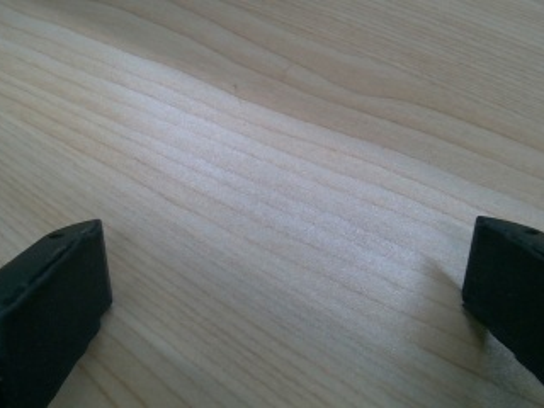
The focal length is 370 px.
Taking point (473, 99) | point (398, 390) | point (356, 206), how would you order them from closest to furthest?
point (398, 390) < point (356, 206) < point (473, 99)

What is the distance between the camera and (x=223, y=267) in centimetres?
10.0

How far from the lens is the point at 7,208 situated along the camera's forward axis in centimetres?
10.5

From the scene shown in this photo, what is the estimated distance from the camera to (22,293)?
0.055 metres

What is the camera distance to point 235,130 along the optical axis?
12.1cm

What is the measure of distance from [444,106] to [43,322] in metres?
0.132

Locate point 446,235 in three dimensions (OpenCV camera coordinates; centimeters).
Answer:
(5.0, 0.9, 10.8)

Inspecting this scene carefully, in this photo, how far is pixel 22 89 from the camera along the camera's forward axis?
12.6 centimetres

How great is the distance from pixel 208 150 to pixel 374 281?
0.208 feet

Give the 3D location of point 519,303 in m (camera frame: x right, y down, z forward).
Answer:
(0.046, 0.019, 0.071)

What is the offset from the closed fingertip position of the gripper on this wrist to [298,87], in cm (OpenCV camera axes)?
(0.6, -4.8, 1.9)

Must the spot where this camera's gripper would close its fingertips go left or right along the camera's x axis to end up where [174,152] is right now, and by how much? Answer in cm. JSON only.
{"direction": "left", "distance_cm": 3.5}

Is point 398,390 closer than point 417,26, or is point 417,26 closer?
point 398,390

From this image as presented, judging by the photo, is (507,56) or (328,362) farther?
(507,56)

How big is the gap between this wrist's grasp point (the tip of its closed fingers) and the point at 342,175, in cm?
2.4

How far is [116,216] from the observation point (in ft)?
0.345

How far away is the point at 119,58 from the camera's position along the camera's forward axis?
134mm

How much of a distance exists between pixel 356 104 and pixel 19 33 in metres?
0.132

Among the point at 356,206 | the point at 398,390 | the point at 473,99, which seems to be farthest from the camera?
the point at 473,99

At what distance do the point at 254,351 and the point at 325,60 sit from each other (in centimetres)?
10.5

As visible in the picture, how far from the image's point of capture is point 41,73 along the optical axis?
129 millimetres

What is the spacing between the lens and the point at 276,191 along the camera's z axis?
112 millimetres

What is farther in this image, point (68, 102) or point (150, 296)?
point (68, 102)

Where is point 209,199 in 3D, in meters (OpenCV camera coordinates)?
(-0.019, -0.001, 0.109)

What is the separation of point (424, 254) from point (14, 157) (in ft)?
0.418

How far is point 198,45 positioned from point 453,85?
0.311ft

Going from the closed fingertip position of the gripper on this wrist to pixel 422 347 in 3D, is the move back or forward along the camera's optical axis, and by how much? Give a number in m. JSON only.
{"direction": "back", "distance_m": 0.019}
